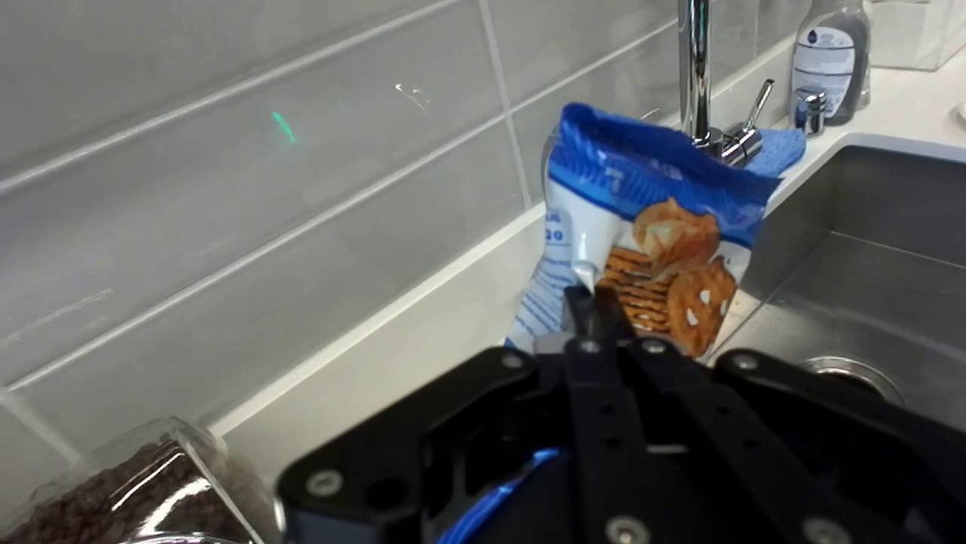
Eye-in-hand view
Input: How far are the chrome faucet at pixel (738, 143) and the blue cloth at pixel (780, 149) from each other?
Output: 0.101 metres
